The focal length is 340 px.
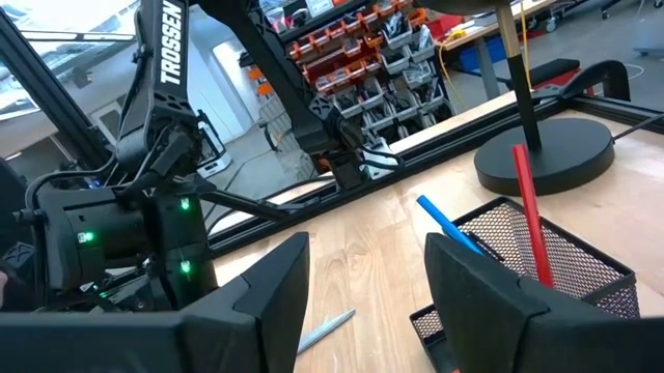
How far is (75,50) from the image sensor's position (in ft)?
13.538

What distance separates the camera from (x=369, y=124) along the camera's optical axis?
217.7 centimetres

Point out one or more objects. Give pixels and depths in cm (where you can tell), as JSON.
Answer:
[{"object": "red pen", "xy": [529, 208], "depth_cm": 21.1}, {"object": "blue pen", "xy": [446, 228]}]

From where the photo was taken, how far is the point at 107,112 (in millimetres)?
4524

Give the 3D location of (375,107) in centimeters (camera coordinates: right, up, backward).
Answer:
(27.4, 52.6, -218.5)

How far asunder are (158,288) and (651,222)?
17.40 inches

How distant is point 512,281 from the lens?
0.070m

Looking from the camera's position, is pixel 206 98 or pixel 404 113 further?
pixel 206 98

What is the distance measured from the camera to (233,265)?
572mm

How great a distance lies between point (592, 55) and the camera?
290.3 cm

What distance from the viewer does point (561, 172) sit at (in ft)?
1.193

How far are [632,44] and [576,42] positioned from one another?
739mm

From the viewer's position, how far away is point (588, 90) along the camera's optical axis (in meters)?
0.511

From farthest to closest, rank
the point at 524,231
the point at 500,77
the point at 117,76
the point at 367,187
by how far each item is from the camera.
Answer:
1. the point at 117,76
2. the point at 500,77
3. the point at 367,187
4. the point at 524,231

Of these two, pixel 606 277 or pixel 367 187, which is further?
pixel 367 187

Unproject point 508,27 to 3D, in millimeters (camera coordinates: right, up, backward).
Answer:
(194, 178, -367)

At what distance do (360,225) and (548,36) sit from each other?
4.751 meters

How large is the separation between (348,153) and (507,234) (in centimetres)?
35.3
